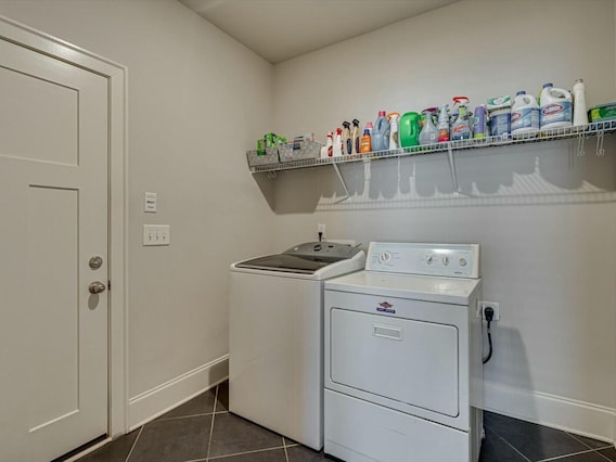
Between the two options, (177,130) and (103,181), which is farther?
(177,130)

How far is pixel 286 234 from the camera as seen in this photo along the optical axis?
9.41 feet

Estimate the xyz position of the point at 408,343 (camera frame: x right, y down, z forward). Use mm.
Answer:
(441, 491, 1389)

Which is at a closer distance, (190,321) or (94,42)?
(94,42)

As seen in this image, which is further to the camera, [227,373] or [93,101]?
[227,373]

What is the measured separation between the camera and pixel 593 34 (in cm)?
167

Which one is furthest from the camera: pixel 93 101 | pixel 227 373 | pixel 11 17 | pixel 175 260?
pixel 227 373

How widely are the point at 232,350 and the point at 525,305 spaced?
1.78 metres

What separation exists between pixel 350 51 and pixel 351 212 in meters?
1.27

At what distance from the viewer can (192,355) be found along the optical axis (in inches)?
88.7

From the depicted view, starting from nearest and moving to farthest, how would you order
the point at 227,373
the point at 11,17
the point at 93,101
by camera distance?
the point at 11,17
the point at 93,101
the point at 227,373

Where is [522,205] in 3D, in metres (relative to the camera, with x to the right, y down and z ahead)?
(1.28, -0.15, 1.87)

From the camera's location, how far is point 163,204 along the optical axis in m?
2.06

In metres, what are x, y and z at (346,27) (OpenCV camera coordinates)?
(0.29, -1.52, 2.38)

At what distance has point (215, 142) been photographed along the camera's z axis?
2411mm

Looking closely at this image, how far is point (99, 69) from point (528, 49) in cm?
240

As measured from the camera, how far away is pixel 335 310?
1.61 m

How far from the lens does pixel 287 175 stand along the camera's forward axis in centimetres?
286

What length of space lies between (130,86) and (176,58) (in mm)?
417

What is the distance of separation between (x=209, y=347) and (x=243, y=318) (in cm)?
66

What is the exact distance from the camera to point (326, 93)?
2.64 meters

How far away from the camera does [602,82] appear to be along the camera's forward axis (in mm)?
1662

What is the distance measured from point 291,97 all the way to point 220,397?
2.46 m
